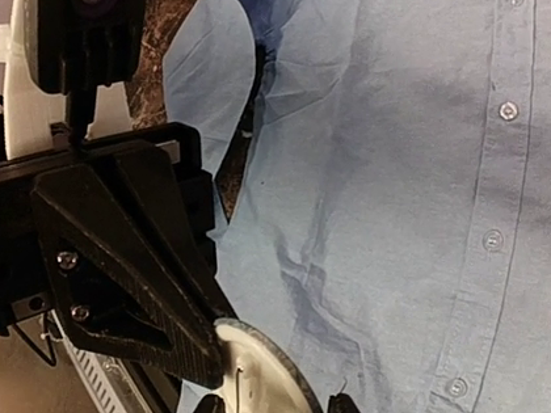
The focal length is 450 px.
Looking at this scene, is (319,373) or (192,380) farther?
(319,373)

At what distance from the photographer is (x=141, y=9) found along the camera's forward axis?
0.124m

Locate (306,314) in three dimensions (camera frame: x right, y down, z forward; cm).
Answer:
(2.0, 7.0, 28.7)

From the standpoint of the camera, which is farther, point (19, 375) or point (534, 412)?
point (19, 375)

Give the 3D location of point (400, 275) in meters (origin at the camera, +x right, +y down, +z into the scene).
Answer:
(0.080, 0.045, 0.278)

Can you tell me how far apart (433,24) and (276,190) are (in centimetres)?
17.2

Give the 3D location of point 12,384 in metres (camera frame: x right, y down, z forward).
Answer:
(-0.380, 0.263, 0.543)

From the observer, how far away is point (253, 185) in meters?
0.354

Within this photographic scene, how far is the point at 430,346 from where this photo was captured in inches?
10.06

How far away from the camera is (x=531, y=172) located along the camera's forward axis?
242mm

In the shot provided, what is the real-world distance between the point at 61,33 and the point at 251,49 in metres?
0.270

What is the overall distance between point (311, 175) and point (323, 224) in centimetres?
3.7

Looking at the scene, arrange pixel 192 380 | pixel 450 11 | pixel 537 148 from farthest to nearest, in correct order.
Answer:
pixel 450 11, pixel 537 148, pixel 192 380

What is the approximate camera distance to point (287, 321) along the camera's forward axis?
0.937ft

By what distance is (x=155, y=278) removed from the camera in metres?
0.111

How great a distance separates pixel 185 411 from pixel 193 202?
21.9 centimetres

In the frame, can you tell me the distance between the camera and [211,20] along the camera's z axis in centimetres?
41.0

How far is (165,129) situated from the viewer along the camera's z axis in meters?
0.178

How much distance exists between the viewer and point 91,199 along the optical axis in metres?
0.125

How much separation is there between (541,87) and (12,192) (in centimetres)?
28.9

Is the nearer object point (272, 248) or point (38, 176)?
point (38, 176)

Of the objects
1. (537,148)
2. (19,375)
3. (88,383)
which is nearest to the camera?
(537,148)

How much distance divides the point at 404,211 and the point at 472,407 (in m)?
0.132
